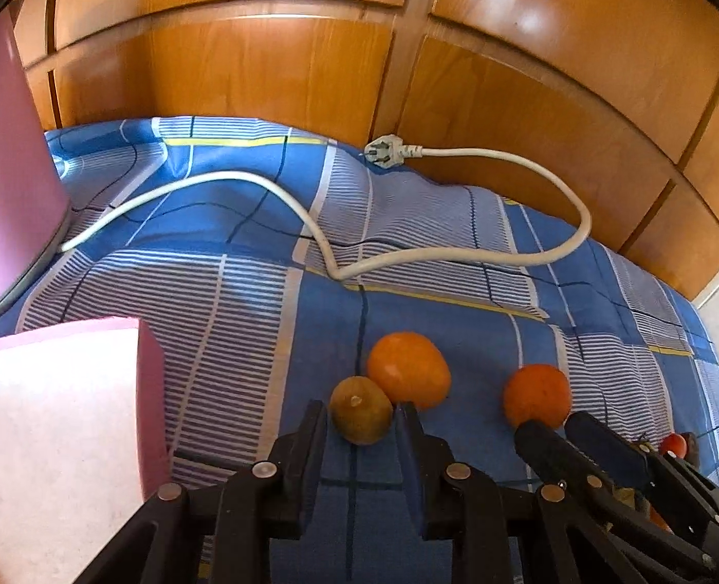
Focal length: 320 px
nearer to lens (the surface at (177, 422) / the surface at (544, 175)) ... the surface at (177, 422)
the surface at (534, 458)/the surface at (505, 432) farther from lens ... the surface at (505, 432)
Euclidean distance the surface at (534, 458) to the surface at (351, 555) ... 85 millimetres
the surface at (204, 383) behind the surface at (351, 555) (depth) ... 33 millimetres
